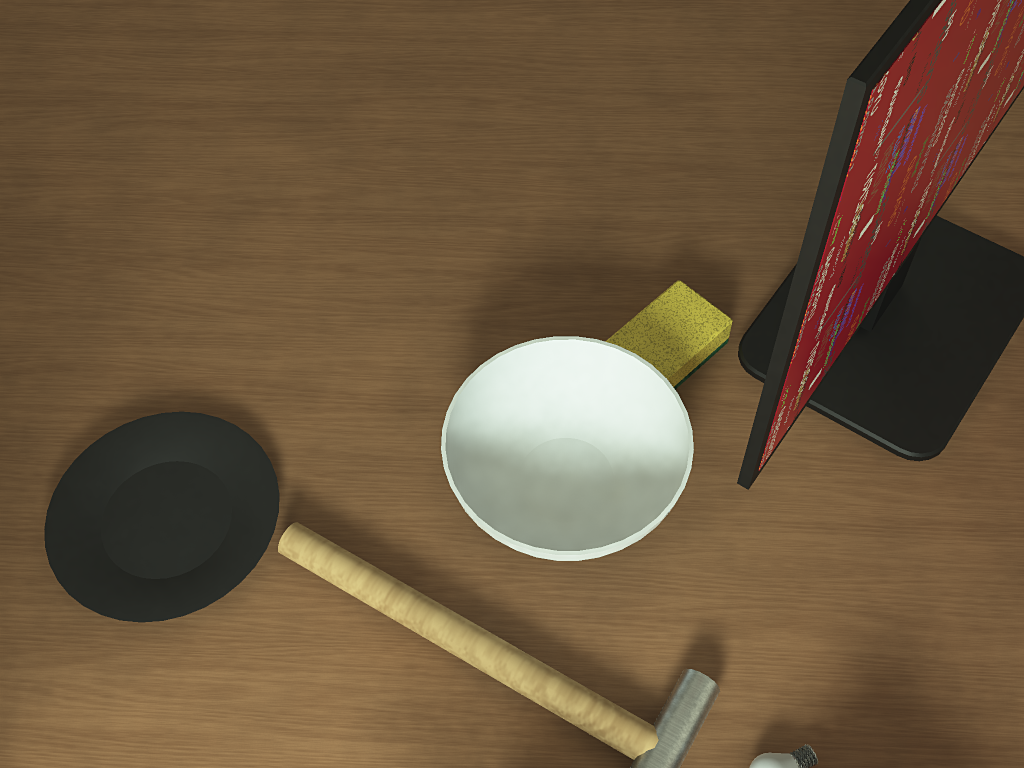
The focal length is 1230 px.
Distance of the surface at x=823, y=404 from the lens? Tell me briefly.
Approximately 91.7 centimeters.
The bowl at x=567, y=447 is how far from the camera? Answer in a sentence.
It's about 91.0 centimeters away.
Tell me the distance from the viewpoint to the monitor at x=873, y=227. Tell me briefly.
Around 64.4 centimeters.
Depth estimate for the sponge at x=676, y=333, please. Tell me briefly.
Looks like 93.0 centimeters.
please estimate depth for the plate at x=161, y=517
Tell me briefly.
Around 88.7 centimeters.
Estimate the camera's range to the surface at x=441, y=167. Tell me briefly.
106.7 centimeters, roughly.
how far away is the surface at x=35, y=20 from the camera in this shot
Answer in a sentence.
The surface at x=35, y=20 sits about 118.2 centimeters away.
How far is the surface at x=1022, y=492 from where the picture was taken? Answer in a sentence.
The surface at x=1022, y=492 sits about 88.5 centimeters away.
